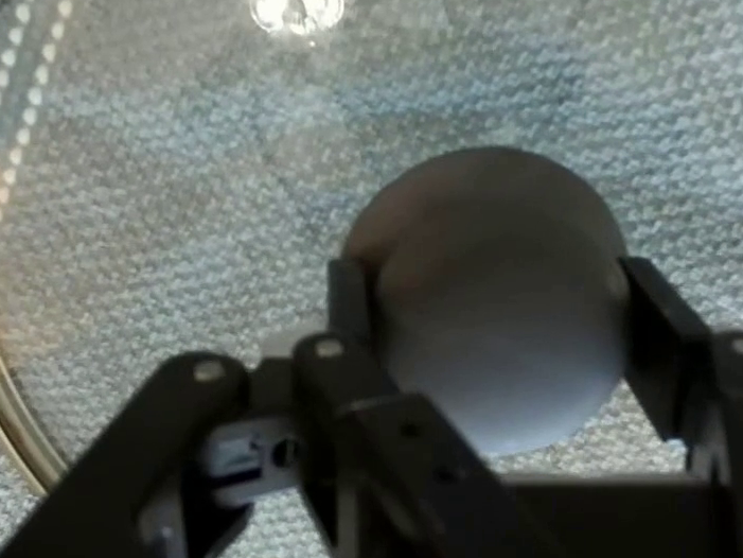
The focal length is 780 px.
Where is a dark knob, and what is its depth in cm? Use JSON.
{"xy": [505, 201], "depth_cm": 15.3}
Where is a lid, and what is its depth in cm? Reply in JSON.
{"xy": [474, 73], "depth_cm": 18.5}
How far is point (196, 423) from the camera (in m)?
0.105
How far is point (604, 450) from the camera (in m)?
0.217
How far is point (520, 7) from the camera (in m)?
0.179
